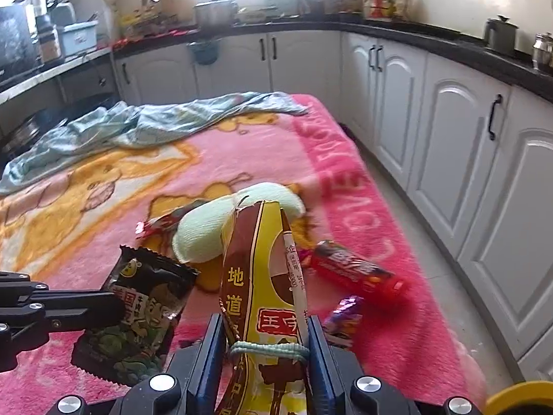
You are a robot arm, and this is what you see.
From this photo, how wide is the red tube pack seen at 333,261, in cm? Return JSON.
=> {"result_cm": 3}
